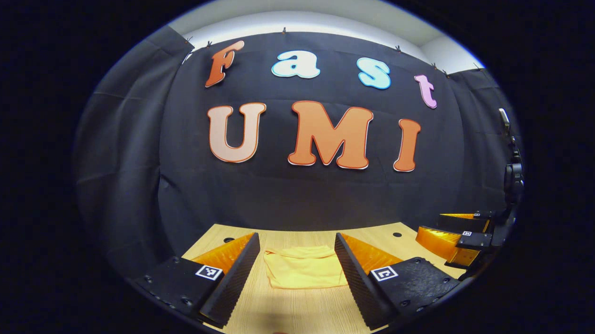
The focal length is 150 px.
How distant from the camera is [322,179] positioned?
27.96 inches

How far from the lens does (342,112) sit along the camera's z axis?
0.656 metres

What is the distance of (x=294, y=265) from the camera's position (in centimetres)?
45.7

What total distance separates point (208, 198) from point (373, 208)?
0.902 m

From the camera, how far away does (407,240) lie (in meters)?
0.541

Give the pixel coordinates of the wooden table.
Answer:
(298,311)

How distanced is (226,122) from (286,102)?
0.312 metres

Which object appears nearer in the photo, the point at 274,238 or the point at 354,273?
the point at 354,273

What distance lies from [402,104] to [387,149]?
33.1 centimetres

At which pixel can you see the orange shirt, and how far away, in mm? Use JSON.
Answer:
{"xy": [302, 273], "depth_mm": 408}

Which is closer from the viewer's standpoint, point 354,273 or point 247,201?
point 354,273

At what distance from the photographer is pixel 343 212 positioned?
2.429ft

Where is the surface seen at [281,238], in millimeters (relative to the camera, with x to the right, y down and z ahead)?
(-81, 409, 679)

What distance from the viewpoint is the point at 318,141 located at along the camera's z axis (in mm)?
674

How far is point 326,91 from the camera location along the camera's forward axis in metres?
0.646

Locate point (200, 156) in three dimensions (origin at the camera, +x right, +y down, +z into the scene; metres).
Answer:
(-0.494, -0.067, 0.663)

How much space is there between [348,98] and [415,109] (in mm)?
458

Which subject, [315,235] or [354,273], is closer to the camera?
[354,273]

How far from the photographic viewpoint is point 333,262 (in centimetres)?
46.5
